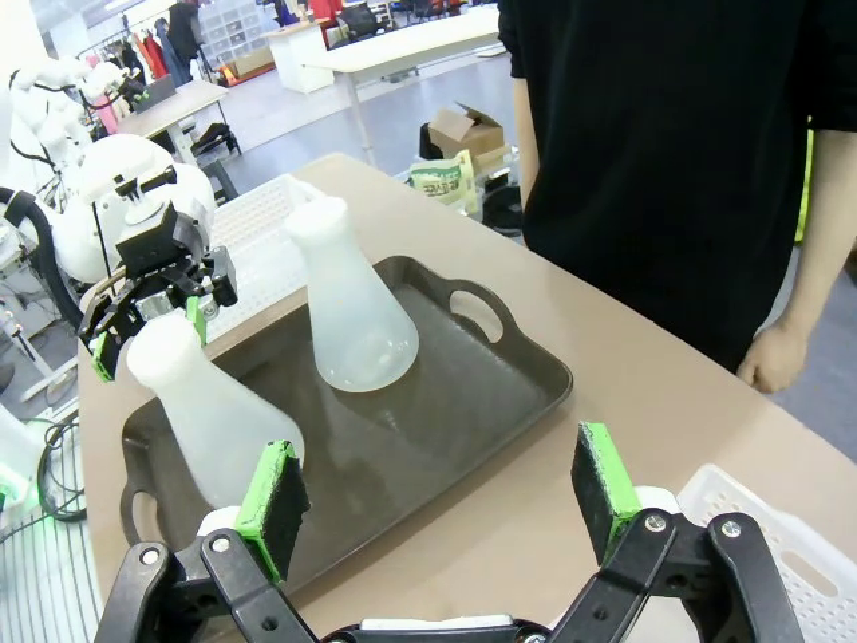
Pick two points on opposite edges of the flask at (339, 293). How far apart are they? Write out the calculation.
Real size ≈ 17.6 cm
Edge pixels: (296, 208), (385, 385)
Size in pixels = √((385 - 296)² + (385 - 208)²) = 198 px
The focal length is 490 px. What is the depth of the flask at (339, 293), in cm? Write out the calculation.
Distance from the camera = focal length × real size / size in pixels = 490 × 17.6 / 198 = 43.6 cm
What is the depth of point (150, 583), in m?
0.074
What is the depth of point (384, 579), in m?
0.330
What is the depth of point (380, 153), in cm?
305.3
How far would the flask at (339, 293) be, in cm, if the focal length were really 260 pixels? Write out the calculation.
Distance from the camera = focal length × real size / size in pixels = 260 × 17.6 / 198 = 23.1 cm
